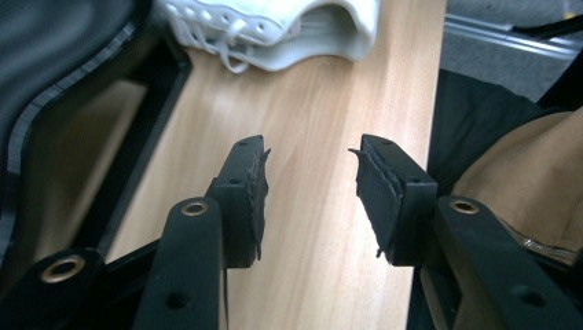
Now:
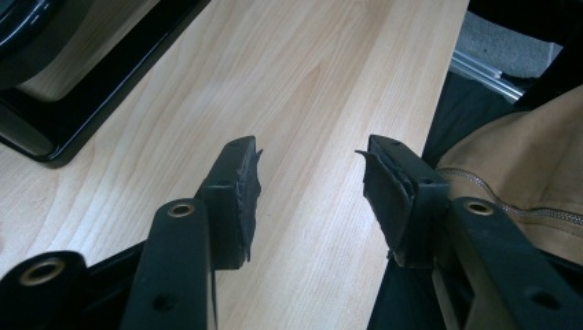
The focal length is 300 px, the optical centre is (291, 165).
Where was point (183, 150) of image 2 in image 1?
hidden
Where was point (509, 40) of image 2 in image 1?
out of view
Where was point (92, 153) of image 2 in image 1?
hidden
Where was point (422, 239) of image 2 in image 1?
on the gripper
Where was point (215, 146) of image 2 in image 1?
hidden
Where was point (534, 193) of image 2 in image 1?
[560, 227]
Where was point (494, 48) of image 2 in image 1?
[498, 1]
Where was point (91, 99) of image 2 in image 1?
hidden
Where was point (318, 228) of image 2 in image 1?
out of view
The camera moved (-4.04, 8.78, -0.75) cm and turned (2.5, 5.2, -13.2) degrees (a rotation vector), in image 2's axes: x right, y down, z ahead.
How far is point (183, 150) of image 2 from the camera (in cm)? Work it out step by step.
Same point in image 1: hidden, so can't triangulate
Estimated depth ≈ 23.7 cm
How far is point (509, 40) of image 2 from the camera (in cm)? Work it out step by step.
Same point in image 1: out of view, so can't triangulate
Estimated depth ≈ 118.3 cm
